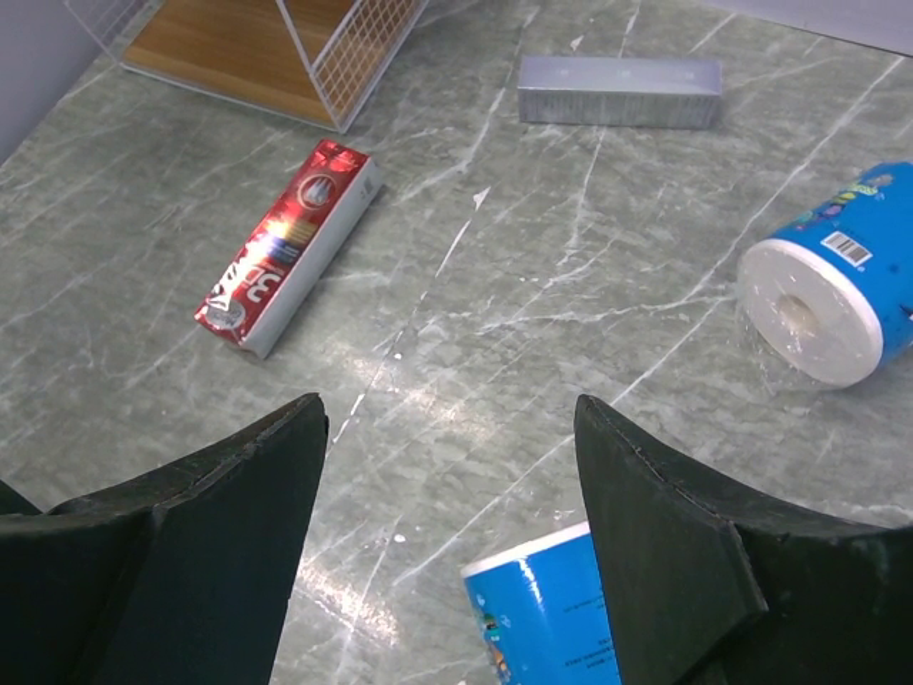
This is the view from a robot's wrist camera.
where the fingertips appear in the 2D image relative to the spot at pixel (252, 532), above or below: above
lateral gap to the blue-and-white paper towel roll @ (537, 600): 0.04 m to the right
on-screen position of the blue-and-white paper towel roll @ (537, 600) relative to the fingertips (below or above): below
